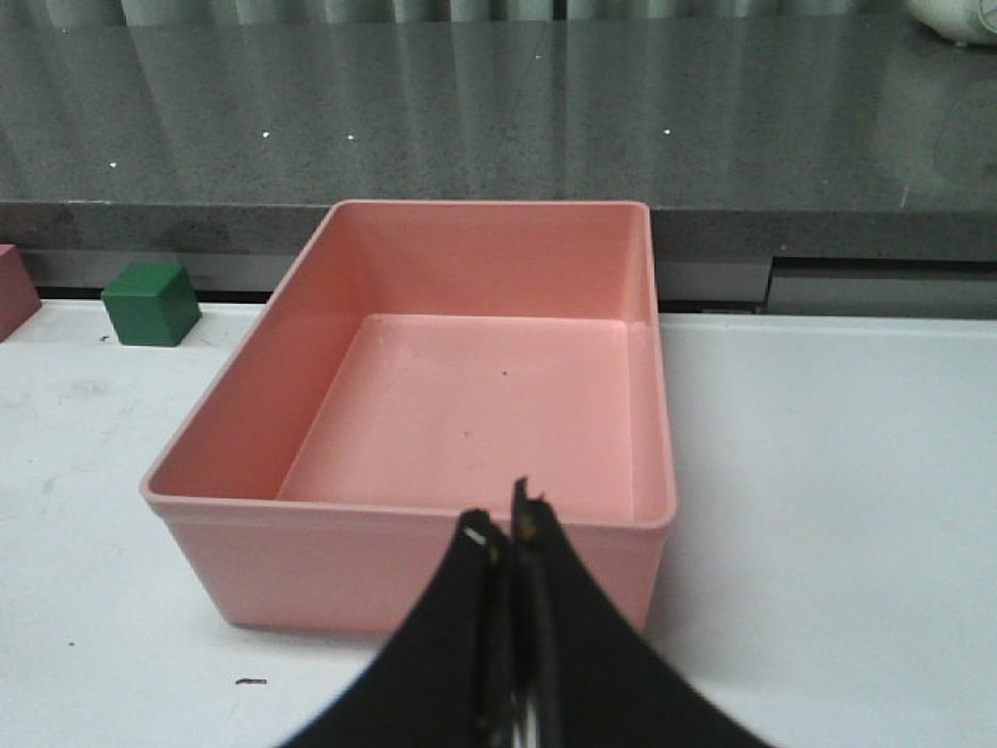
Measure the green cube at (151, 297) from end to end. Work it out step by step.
Actual size: about 6.7 cm
Opposite edges: (151, 264), (151, 345)
Apparent size = 345 - 264 = 81 px
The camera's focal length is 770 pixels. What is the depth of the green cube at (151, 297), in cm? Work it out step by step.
Depth = focal length * actual size / apparent size = 770 * 6.7 / 81 = 63.7 cm
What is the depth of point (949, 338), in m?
0.590
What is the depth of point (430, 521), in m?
0.337
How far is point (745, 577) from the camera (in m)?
0.426
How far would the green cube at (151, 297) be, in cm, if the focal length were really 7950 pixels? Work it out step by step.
Depth = focal length * actual size / apparent size = 7950 * 6.7 / 81 = 657.6 cm
